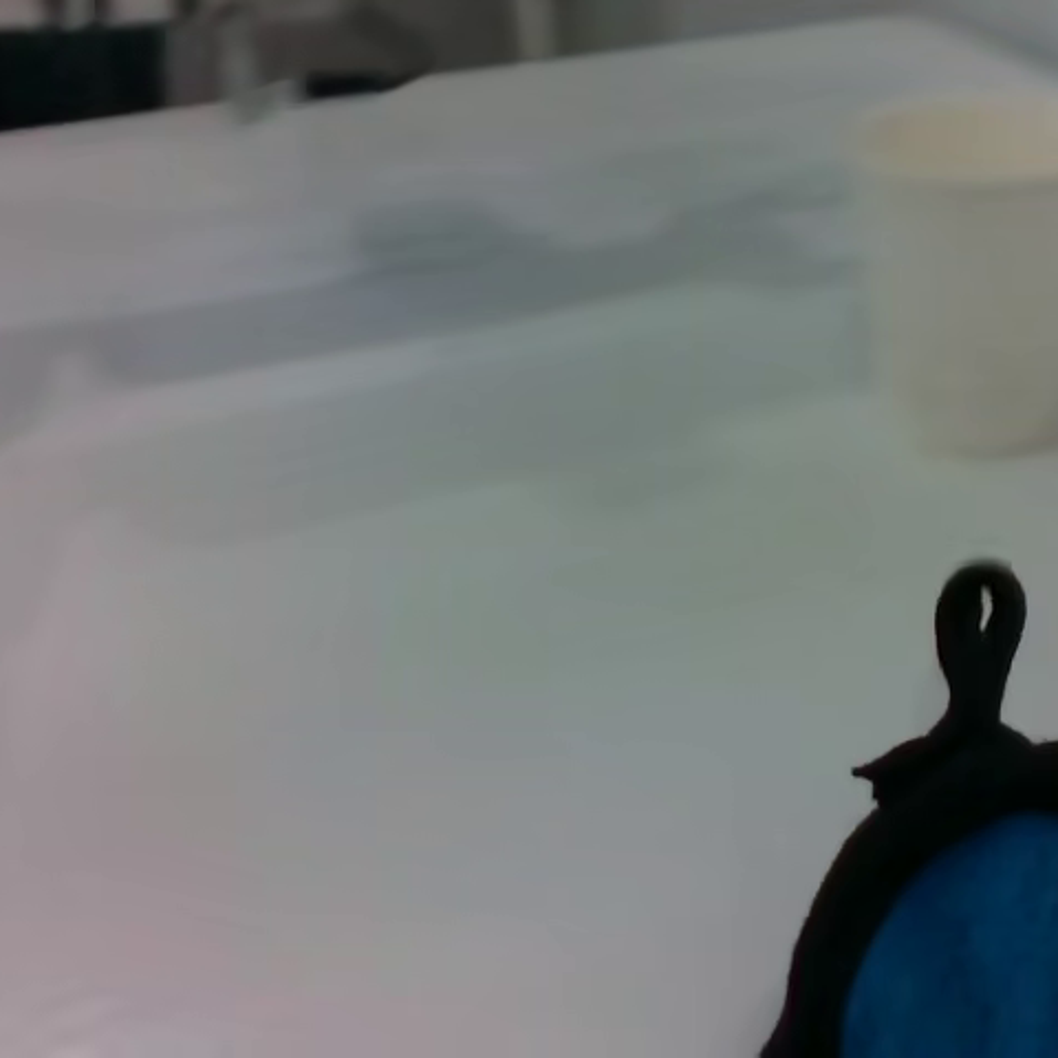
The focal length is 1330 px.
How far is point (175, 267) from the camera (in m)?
0.506
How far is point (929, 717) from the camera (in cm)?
27.8
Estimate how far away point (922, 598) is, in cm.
31.1
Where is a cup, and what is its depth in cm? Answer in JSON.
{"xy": [995, 199], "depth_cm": 30.8}
